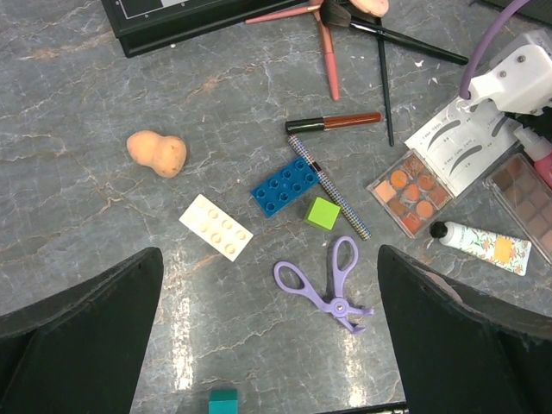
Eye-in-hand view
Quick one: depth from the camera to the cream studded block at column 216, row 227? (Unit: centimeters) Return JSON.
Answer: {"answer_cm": 34.5}
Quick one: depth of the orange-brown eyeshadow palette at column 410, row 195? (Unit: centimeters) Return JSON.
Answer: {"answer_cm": 38.4}
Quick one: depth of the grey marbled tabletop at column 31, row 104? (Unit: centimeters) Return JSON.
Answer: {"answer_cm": 35.7}
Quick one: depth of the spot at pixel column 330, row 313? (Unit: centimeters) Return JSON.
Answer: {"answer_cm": 36.6}
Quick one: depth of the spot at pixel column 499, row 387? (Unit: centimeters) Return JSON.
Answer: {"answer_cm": 7.0}
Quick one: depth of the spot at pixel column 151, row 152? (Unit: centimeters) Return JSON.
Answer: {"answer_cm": 33.3}
